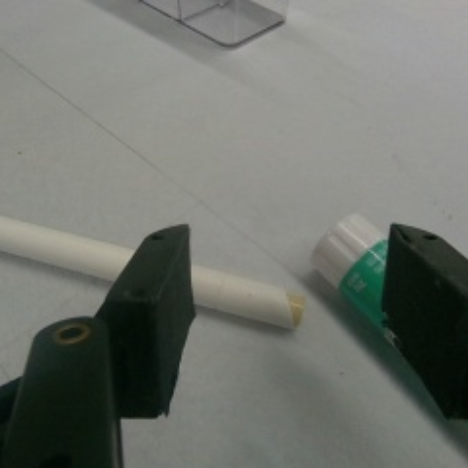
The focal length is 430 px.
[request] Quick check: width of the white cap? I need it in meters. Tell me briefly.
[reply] Around 0.013 m, I'd say.
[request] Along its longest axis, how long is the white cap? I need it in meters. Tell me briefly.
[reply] 0.024 m, roughly.
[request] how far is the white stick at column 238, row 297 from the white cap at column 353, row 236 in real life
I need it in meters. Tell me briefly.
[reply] Estimated: 0.044 m.
